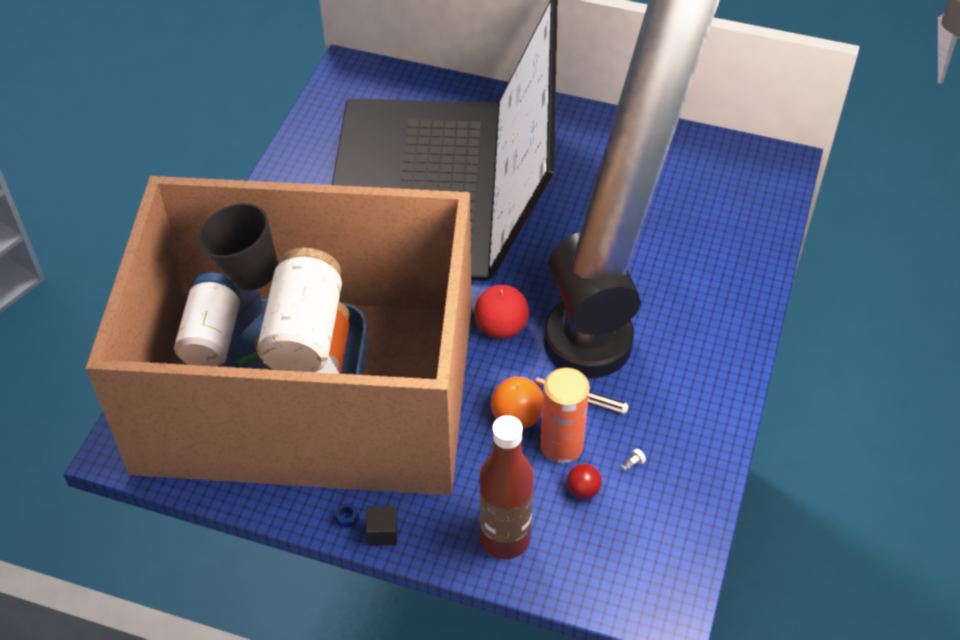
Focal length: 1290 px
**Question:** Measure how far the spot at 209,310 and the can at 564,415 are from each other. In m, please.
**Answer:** Approx. 0.4 m

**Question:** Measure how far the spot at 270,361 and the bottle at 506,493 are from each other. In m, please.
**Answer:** Approx. 0.3 m

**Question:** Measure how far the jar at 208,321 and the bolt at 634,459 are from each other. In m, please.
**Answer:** Approx. 0.5 m

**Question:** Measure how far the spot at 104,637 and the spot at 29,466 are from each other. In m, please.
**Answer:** Approx. 2.0 m

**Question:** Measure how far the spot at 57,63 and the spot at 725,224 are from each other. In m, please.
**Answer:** Approx. 2.3 m

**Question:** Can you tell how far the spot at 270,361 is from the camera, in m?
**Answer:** Approx. 1.5 m

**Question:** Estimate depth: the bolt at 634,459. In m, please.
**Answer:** Approx. 1.6 m

